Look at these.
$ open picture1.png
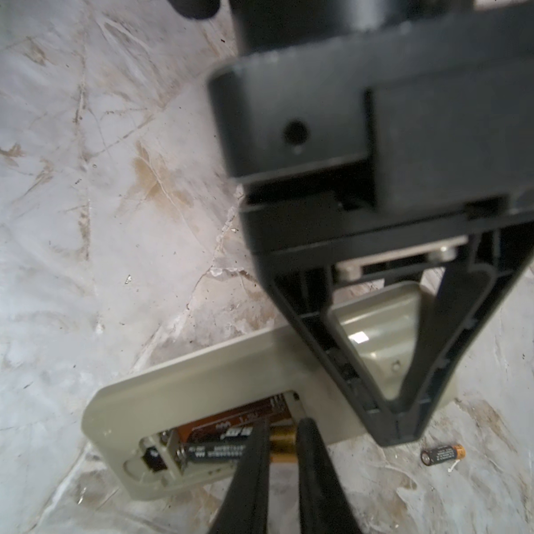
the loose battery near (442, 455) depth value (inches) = 9
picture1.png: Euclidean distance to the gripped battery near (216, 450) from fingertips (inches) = 1
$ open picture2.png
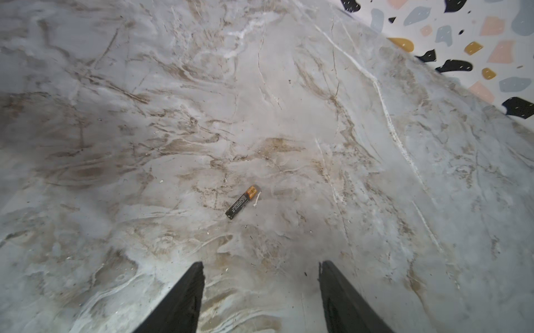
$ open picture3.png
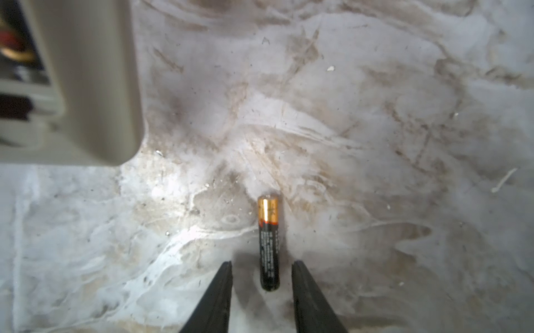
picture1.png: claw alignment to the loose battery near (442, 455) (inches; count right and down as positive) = 5, 6
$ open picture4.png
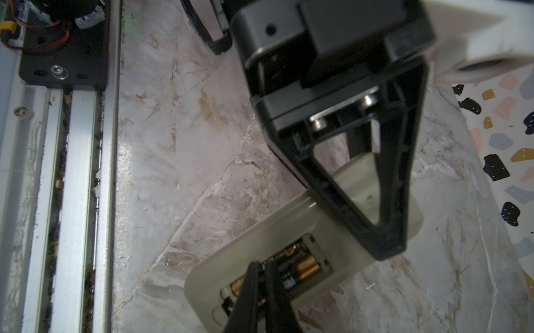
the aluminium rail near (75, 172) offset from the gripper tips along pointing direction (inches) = 4
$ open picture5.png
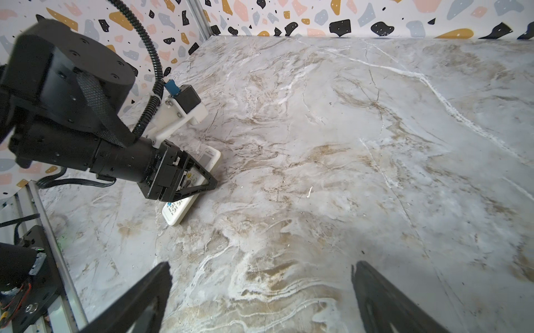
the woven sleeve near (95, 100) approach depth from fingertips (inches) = 4
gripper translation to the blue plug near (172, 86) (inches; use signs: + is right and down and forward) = -5, -2, 8
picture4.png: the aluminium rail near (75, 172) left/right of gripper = left
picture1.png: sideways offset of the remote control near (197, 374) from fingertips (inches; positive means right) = -1
